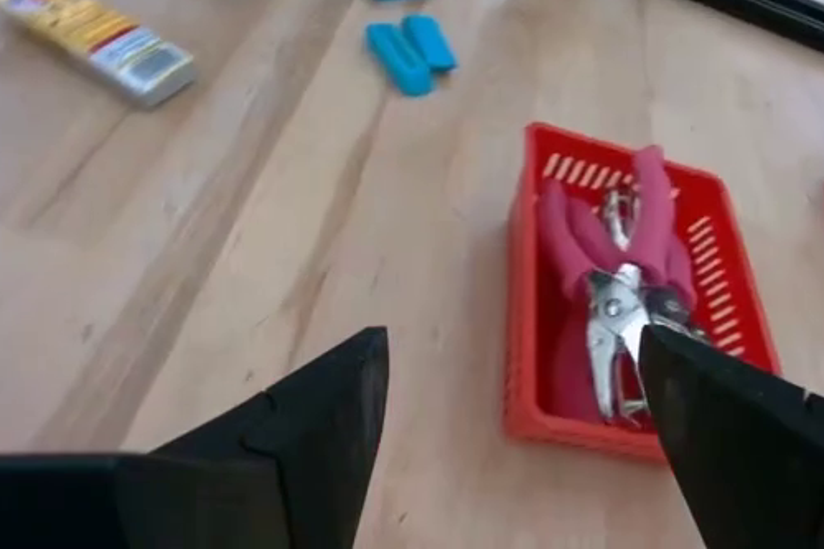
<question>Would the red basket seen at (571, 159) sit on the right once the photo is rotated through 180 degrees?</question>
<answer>No</answer>
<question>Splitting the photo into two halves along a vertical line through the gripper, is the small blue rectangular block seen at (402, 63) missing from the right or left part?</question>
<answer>Right</answer>
